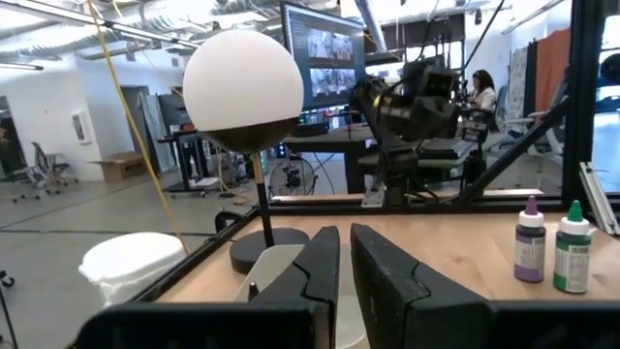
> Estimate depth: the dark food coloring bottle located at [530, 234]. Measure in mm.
416
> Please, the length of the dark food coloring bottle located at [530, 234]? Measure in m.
0.118
